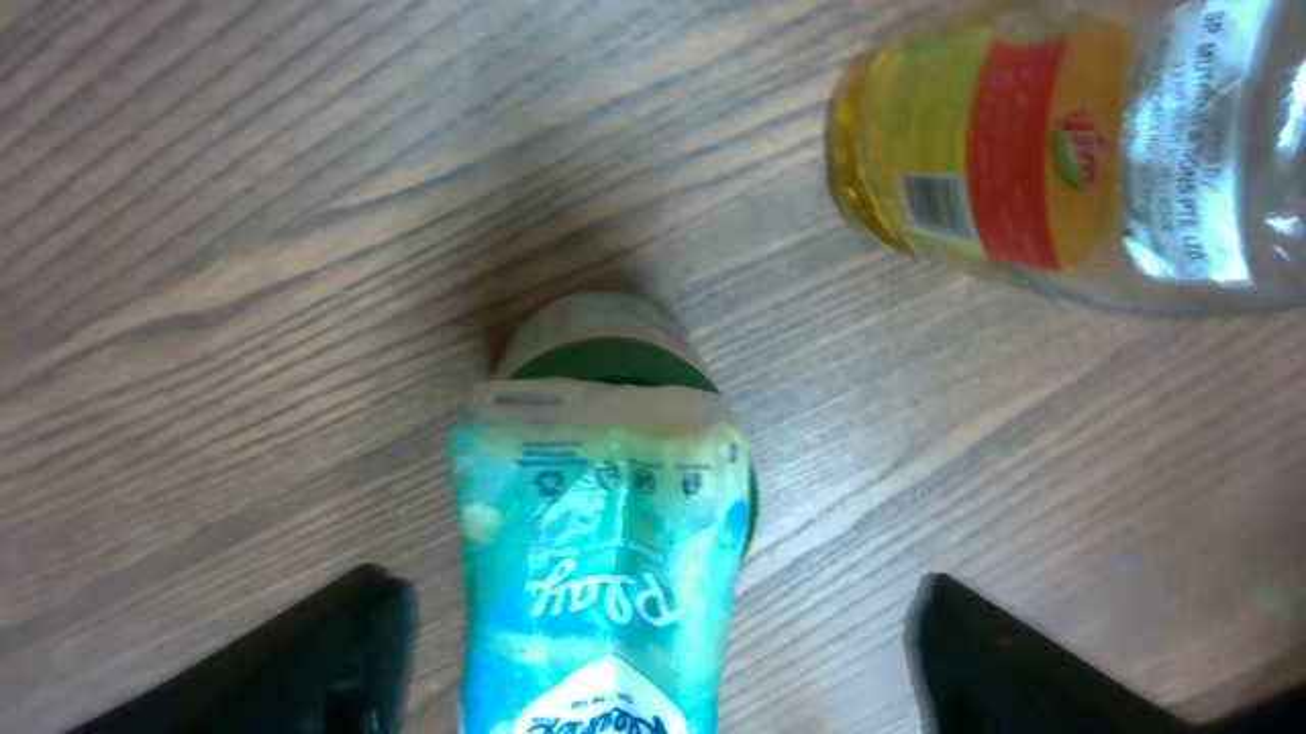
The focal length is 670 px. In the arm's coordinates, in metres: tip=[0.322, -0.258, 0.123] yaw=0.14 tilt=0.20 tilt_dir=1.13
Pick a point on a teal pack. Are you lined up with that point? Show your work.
Teal pack: pixel (600, 467)
Spot straight below the gripper: (637, 530)
Gap right in the picture ≈ -0.006 m
Gap up in the picture ≈ 0.009 m
Picture right, in the arm's axes = (cos(yaw), sin(yaw)) = (cos(0.14), sin(0.14)) = (0.990, 0.140)
Picture up, in the arm's axes = (-sin(yaw), cos(yaw)) = (-0.140, 0.990)
Move = gap right × picture right + gap up × picture up = -0.006 × (0.990, 0.140) + 0.009 × (-0.140, 0.990) = (-0.007, 0.008) m
New position = tip + move = (0.322, -0.258) + (-0.007, 0.008) = (0.315, -0.250) m
Distance to move = √((-0.007)² + 0.008²) = 0.011 m
Lined up (within 0.02 m)? 0.011 < 0.02, so yes
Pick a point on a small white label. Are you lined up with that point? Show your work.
Small white label: pixel (1190, 84)
Spot straight below the gripper: (637, 530)
Gap right in the picture ≈ 0.072 m
Gap up in the picture ≈ 0.072 m
Picture right, in the arm's axes = (cos(yaw), sin(yaw)) = (cos(0.14), sin(0.14)) = (0.990, 0.140)
Picture up, in the arm's axes = (-sin(yaw), cos(yaw)) = (-0.140, 0.990)
Move = gap right × picture right + gap up × picture up = 0.072 × (0.990, 0.140) + 0.072 × (-0.140, 0.990) = (0.061, 0.081) m
New position = tip + move = (0.322, -0.258) + (0.061, 0.081) = (0.383, -0.177) m
Distance to move = √(0.061² + 0.081²) = 0.101 m
Lined up (within 0.02 m)? 0.101 ≥ 0.02, so no
